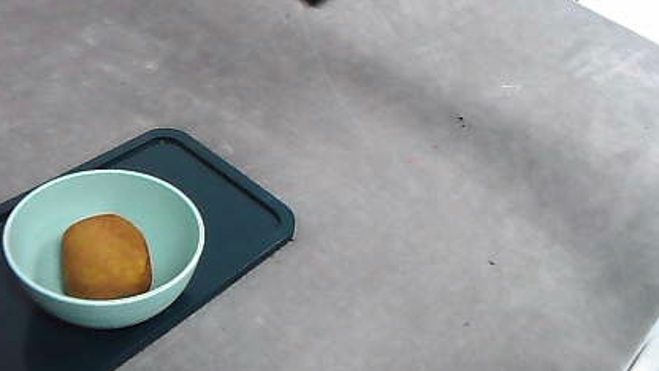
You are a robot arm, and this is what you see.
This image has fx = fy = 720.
[INFO] the fruit width, estimated: 5.6 cm.
[INFO] the fruit depth estimate: 46.2 cm.
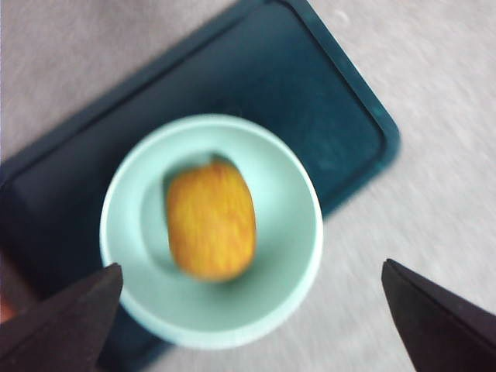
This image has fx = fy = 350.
[INFO] the brown-orange fruit width, estimated: 5.3 cm.
[INFO] the dark rectangular plate depth estimate: 26.6 cm.
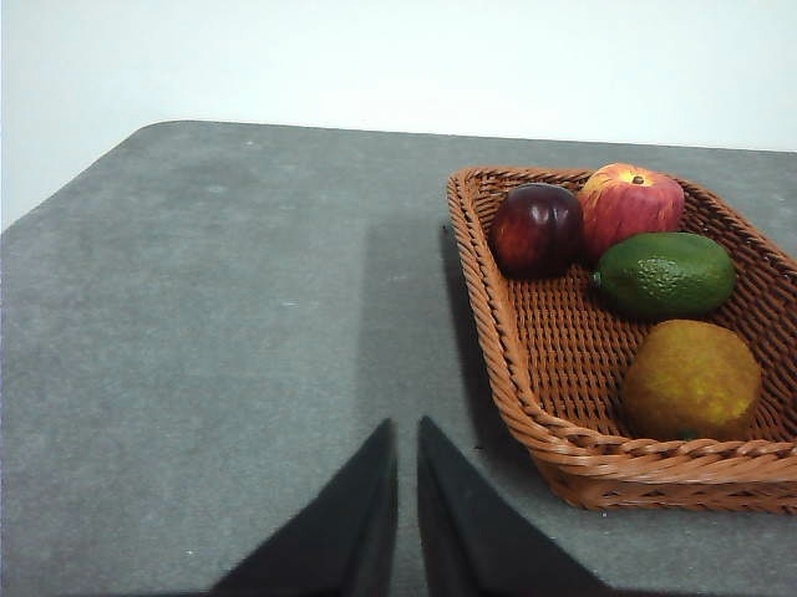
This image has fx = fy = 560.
[INFO] the dark purple round fruit at 537,230 width, estimated: 6.0 cm.
[INFO] the yellow-brown fruit depth estimate: 24.8 cm.
